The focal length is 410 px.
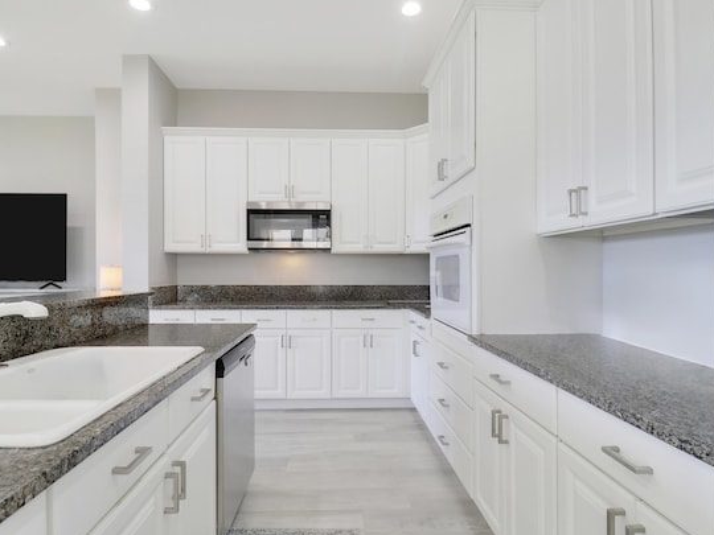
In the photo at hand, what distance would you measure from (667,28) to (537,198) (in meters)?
0.85

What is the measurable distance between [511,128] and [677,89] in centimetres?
86

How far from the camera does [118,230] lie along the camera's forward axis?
12.7 ft

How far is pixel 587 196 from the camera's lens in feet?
5.38

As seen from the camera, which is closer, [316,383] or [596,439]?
[596,439]

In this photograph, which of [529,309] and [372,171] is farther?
[372,171]

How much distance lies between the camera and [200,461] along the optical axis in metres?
1.37

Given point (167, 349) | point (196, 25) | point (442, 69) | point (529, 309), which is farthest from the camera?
point (196, 25)

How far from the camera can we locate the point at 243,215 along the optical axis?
3.76 m

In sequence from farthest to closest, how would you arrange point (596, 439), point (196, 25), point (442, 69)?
point (196, 25) > point (442, 69) > point (596, 439)

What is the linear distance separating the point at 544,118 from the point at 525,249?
2.01 feet

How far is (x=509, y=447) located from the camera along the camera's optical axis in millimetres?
1566

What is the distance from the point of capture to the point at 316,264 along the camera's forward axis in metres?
4.17

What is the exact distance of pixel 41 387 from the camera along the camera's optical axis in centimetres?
121

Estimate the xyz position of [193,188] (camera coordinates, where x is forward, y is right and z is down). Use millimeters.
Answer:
(3718, -1508, -729)

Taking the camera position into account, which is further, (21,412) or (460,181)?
(460,181)

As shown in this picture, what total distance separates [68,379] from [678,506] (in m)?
1.66

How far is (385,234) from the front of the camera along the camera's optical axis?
3.88 m

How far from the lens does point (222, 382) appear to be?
1.59 metres

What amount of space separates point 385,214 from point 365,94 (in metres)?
1.32

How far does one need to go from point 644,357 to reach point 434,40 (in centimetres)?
283

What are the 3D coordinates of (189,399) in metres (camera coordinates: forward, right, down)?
(1.27, -0.53, 0.42)

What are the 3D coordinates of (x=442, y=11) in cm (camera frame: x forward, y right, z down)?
(297, 60, -182)
